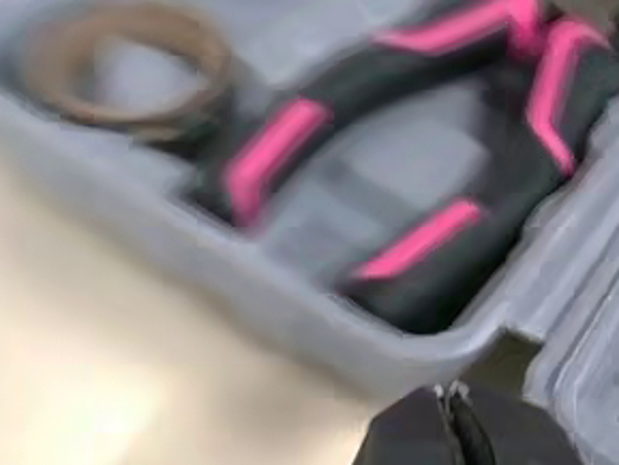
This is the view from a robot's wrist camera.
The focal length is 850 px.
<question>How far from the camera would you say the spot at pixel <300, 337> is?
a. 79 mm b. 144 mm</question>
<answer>b</answer>
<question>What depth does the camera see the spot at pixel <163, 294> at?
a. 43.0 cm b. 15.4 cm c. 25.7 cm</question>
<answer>b</answer>
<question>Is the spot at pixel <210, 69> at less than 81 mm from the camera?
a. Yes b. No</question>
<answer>b</answer>
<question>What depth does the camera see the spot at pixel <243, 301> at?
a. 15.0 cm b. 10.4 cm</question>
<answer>a</answer>
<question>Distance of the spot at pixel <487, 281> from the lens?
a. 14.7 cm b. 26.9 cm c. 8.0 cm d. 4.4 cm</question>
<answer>a</answer>
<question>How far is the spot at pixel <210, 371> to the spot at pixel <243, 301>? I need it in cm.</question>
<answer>1.4 cm</answer>
